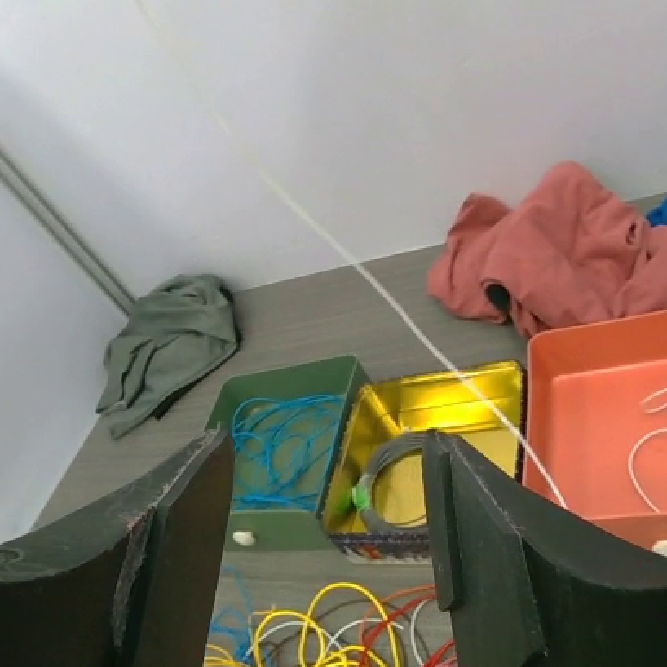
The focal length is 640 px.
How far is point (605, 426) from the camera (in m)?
0.535
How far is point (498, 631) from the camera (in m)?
0.089
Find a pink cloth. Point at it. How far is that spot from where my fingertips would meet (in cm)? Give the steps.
Where the fingertips would meet: pixel (327, 451), depth ≈ 14.9 cm
Pink cloth: pixel (574, 256), depth ≈ 60.3 cm
Ahead = object depth − fingertip depth = 60.3 − 14.9 = 45.4 cm
Right of the fingertips ≈ 22.5 cm
Down from the fingertips ≈ -12.9 cm
Straight-line distance = √(ahead² + right² + down²) = √(45.4² + 22.5² + (-12.9)²) = 52.3 cm
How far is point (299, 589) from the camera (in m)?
0.574
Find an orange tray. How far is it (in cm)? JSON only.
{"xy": [592, 374], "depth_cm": 57.6}
